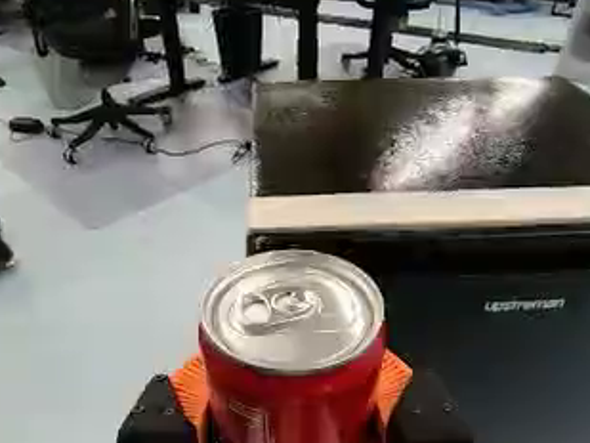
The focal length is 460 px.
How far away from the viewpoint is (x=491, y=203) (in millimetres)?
410

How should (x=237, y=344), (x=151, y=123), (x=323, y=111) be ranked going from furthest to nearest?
(x=151, y=123) → (x=323, y=111) → (x=237, y=344)

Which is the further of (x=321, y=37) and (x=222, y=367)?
(x=321, y=37)

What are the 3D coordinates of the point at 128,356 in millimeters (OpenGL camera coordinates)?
(-471, -382, -1256)

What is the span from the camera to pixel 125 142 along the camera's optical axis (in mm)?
2507

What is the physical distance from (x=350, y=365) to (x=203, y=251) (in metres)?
1.61

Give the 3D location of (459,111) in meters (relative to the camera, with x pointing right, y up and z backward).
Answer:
(0.209, 0.138, -0.604)

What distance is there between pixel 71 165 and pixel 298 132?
2052 mm

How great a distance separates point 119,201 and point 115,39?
26.49 inches

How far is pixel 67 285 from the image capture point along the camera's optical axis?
1511 mm

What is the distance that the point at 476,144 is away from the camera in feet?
1.70

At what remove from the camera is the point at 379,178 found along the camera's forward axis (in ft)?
1.47

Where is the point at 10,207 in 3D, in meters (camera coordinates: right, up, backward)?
(-1.197, 0.057, -1.932)

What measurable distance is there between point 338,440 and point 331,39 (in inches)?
180.84

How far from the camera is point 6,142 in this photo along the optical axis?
2.50 metres

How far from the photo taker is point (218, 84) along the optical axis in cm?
335.0

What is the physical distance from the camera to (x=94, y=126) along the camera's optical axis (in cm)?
240.0

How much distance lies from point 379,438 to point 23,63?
173.56 inches

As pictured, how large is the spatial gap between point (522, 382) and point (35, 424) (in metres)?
1.12

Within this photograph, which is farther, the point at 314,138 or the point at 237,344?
the point at 314,138

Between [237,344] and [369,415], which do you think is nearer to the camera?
[237,344]

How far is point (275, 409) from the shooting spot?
11.4 centimetres

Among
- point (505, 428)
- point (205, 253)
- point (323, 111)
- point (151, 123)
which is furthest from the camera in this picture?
point (151, 123)
